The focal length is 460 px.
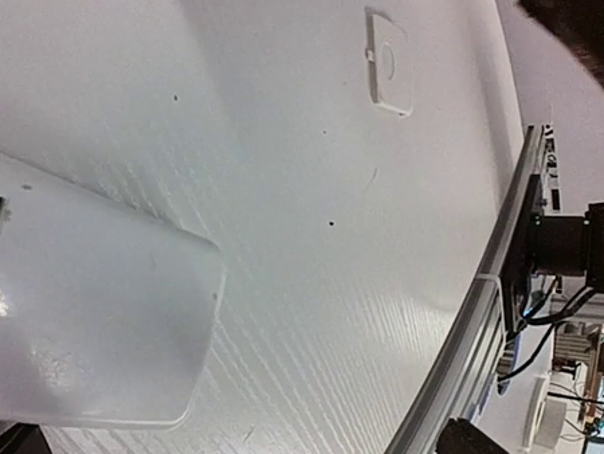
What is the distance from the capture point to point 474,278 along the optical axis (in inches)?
14.05

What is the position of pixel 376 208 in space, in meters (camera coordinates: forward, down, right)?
(0.220, -0.009, 0.036)

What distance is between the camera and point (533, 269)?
428 mm

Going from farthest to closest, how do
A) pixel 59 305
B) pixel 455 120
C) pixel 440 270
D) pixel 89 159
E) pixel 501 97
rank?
pixel 501 97
pixel 455 120
pixel 440 270
pixel 89 159
pixel 59 305

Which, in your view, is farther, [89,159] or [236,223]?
[236,223]

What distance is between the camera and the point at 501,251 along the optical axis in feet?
1.288

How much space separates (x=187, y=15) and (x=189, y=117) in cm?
3.3

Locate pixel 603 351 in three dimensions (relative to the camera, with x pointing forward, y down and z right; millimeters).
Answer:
(2502, 800, 1998)

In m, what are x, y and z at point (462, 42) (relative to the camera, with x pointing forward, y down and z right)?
(0.336, -0.147, 0.133)

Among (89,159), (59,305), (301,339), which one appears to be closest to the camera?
(59,305)

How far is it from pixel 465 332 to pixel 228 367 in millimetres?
236

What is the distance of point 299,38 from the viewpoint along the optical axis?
0.562 feet

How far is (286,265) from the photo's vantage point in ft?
0.551

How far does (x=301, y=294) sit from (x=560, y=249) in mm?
347

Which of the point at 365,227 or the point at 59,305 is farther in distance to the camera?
the point at 365,227

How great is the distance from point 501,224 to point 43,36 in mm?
413

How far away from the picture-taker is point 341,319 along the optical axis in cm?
19.9

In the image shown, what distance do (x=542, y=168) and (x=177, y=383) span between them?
0.574m

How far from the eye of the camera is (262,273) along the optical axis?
0.517 feet

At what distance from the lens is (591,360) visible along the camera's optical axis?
2.476 m

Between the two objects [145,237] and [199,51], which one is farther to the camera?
[199,51]

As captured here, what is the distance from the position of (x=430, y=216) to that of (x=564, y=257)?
0.750 ft

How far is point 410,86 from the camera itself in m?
0.247
